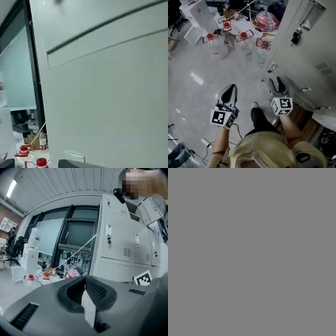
Judge whether the locker door @ 143,54 lies more than 18 centimetres away from the camera. Return a boolean.
=> False
Need the farther of point 29,128 and point 101,11 from the camera.
=> That's point 29,128.
How far away from the viewer does point 5,26 sit in centimeters?
=> Maybe 206.4 centimetres.
Estimate, in the real 3D scene, the distance from point 29,128 to the locker door @ 143,54. Answer in centimeters.
=> It comes to 148.9 centimetres.
Which one is more in the foreground, point 86,112 or point 47,112?
=> Point 86,112 is closer to the camera.
